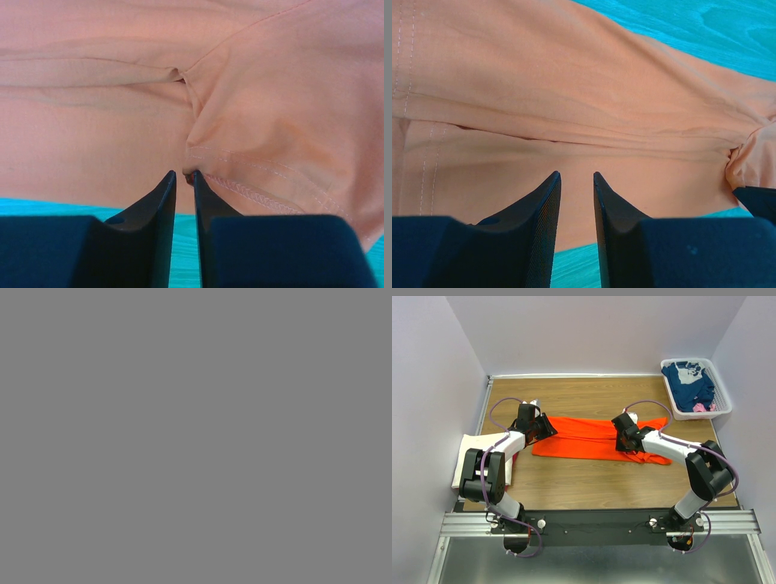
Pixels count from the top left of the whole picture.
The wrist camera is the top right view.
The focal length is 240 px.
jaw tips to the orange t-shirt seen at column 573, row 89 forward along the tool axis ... 8.3cm
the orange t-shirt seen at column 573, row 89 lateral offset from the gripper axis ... left: 0.4cm
